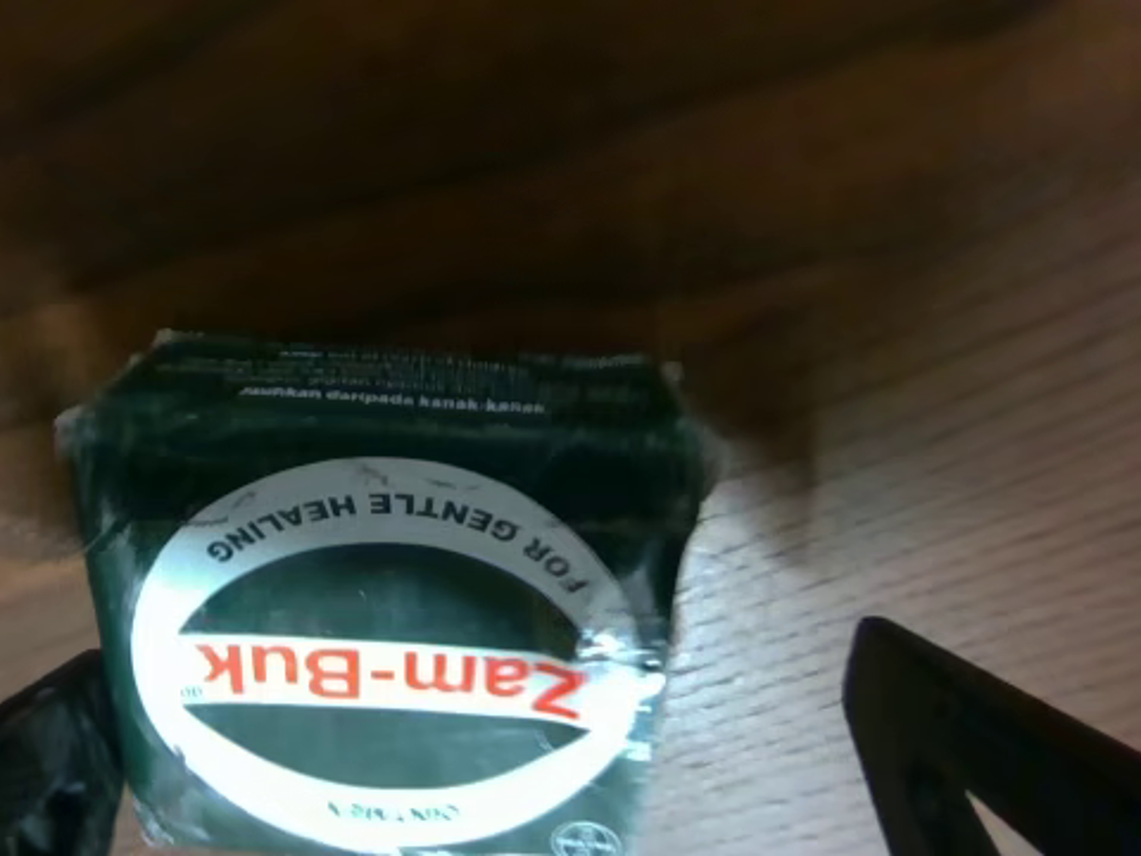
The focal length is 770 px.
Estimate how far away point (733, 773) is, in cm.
12.2
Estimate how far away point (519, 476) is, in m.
0.07
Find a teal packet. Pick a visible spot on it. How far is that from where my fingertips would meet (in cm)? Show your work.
Where the fingertips would meet: pixel (467, 707), depth ≈ 9.5 cm
Teal packet: pixel (388, 521), depth ≈ 7.7 cm
Forward = object depth - fingertip depth = 7.7 - 9.5 = -1.8 cm
Right of the fingertips ≈ -0.8 cm
Down from the fingertips ≈ -2.5 cm
Distance = √(forward² + right² + down²) = √((-1.8)² + (-0.8)² + (-2.5)²) = 3.2 cm
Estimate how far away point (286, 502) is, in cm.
7.7
